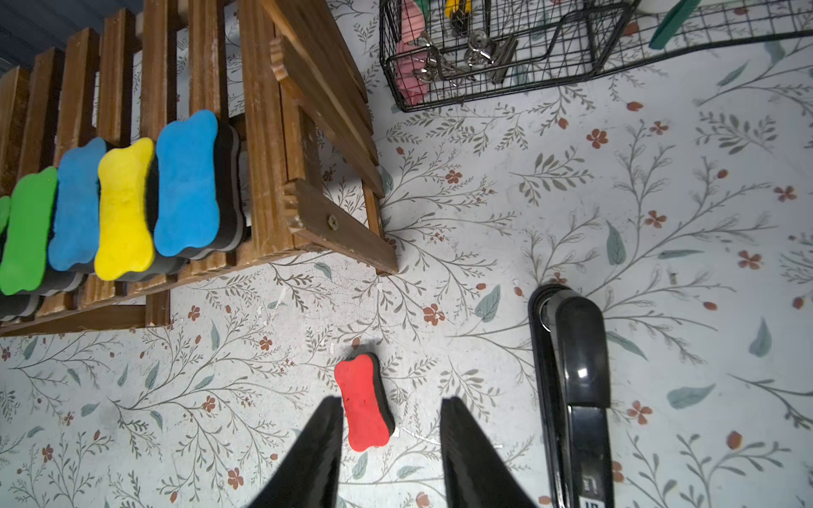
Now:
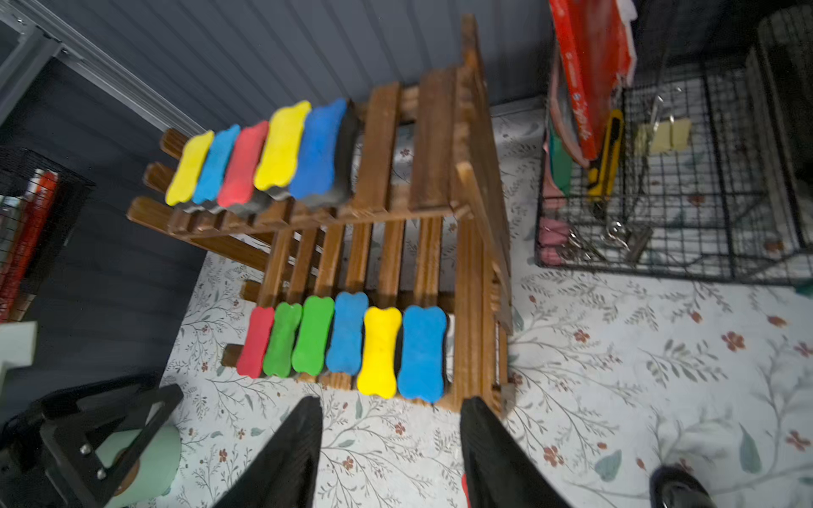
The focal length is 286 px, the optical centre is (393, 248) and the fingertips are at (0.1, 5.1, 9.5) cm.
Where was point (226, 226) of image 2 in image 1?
out of view
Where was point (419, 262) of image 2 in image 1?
[192, 78]
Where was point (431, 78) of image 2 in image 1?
out of view
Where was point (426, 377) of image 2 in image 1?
[195, 213]
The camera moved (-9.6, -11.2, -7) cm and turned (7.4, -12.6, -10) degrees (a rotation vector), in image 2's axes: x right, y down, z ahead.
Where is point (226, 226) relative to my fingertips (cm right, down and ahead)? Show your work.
Same point in image 1: out of view, so can't triangulate
Depth by eye ≈ 24.8 cm
Right of the camera = (x - centre x) · depth / focal length = (226 - 393) · 24.8 / 286 = -14.5 cm
Down from the camera = (y - centre y) · depth / focal length = (226 - 248) · 24.8 / 286 = -1.9 cm
From the fingertips = (right, down, depth) - fingertips = (-14.5, -1.9, 24.8) - (0.1, 5.1, 9.5) = (-14.6, -7.0, 15.3) cm
Would closing now pinch that exact spot? no
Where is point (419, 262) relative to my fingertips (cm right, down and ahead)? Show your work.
Same point in image 1: (192, 78)
Lens distortion: small
Without the rotation = (192, 78) rotated by (-7.4, 12.6, 10) degrees = (307, 117)
Disparity in y = 117 - 262 = -145 px
Pixels from centre = 117 - 248 = -131 px
Depth = (focal length · move down - pixels from centre · move ahead) / disparity = (286 · (-11.2) - (-131) · (-7)) / (-145) = (-3203.2 - 917) / (-145) = -4120.2 / (-145) = 28.4 cm
Right of the camera ≈ 2.6 cm
Down from the camera ≈ 1.2 cm
From the fingertips = (right, down, depth) - fingertips = (2.6, 1.2, 28.4) - (0.1, 5.1, 9.5) = (2.5, -3.9, 18.9) cm
Would closing now pinch that exact spot? no
